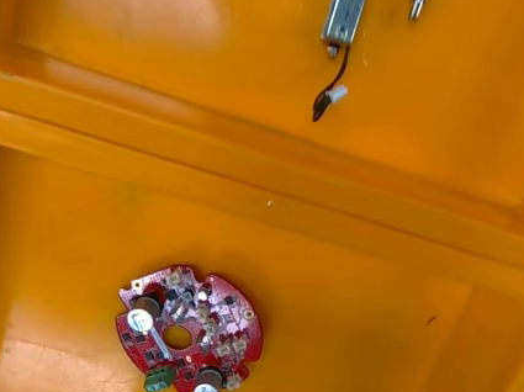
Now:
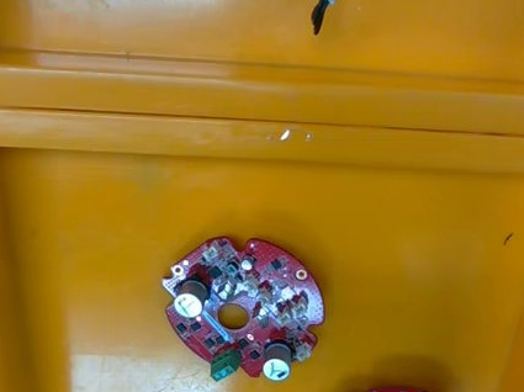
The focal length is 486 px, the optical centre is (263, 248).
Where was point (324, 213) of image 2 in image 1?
[281, 265]
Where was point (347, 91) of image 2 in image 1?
[329, 180]
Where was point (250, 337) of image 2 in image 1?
[189, 359]
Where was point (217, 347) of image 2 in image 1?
[155, 361]
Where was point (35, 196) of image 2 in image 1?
[18, 187]
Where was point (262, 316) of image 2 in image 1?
[204, 342]
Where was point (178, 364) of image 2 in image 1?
[114, 369]
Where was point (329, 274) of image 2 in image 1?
[272, 318]
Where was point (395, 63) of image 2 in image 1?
[371, 154]
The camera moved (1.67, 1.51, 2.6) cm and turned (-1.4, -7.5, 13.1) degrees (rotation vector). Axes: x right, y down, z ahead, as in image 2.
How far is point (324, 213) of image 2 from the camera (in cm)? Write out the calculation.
In image 1: (281, 265)
Lens distortion: small
Without the rotation = (281, 265) rotated by (1.4, 7.5, -13.1) degrees = (347, 241)
Parallax in y = 241 - 213 = 28 px
Pixels from centre = 241 - 248 = -7 px
Depth = (focal length * move down - pixels from centre * move ahead) / parallax = (486 * 1.51 - (-7) * 2.6) / 28 = (733.86 - (-18.2)) / 28 = 752.06 / 28 = 26.9 cm
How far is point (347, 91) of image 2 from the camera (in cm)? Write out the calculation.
In image 1: (329, 180)
Lens distortion: small
Without the rotation = (329, 180) rotated by (1.4, 7.5, -13.1) degrees = (376, 145)
Parallax in y = 145 - 91 = 54 px
Pixels from centre = 145 - 248 = -103 px
Depth = (focal length * move down - pixels from centre * move ahead) / parallax = (486 * 1.51 - (-103) * 2.6) / 54 = (733.86 - (-267.8)) / 54 = 1001.66 / 54 = 18.5 cm
